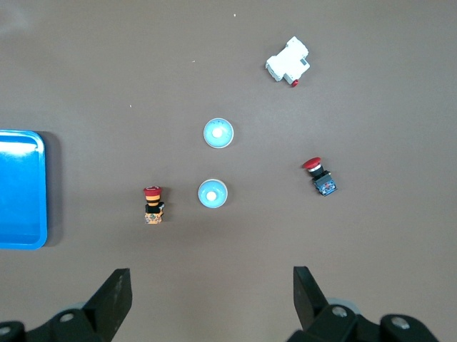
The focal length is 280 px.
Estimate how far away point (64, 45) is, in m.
0.592
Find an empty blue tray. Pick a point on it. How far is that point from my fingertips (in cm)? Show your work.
Where the fingertips would meet: pixel (211, 272), depth ≈ 16.4 cm
Empty blue tray: pixel (21, 189), depth ≈ 62.6 cm
Forward = object depth - fingertip depth = 62.6 - 16.4 = 46.2 cm
Right of the fingertips ≈ -46.8 cm
Down from the fingertips ≈ -1.9 cm
Straight-line distance = sqrt(forward^2 + right^2 + down^2) = sqrt(46.2^2 + (-46.8)^2 + (-1.9)^2) = 65.8 cm
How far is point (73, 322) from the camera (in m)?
0.101
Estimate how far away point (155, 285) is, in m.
0.639
